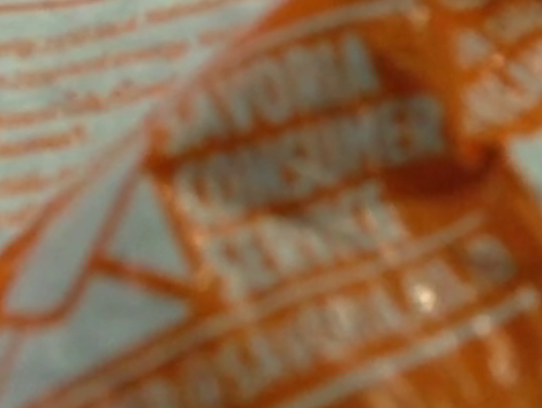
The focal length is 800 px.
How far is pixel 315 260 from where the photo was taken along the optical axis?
2.39 inches

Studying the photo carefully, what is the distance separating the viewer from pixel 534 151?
6.1cm

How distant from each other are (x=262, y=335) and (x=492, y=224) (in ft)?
0.062

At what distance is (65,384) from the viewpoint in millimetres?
61

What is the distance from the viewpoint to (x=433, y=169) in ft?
0.200

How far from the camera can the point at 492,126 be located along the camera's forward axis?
0.200ft

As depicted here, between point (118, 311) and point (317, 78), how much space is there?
24 millimetres

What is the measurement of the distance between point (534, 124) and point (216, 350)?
0.030m

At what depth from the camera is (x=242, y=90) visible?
6.4 centimetres

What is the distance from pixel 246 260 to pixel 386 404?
0.015 m

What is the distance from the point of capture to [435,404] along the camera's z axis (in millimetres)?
55

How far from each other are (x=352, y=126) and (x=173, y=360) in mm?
22

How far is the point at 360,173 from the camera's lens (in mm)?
62

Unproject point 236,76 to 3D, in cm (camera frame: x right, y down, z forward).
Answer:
(-0.3, -1.1, 6.5)

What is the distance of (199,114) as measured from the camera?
6.5 cm

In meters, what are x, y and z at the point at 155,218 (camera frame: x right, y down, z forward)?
(-0.009, 0.001, 0.063)

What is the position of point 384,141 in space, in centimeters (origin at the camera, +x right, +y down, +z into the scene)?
(0.9, -0.5, 6.2)

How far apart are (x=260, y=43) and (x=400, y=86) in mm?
13
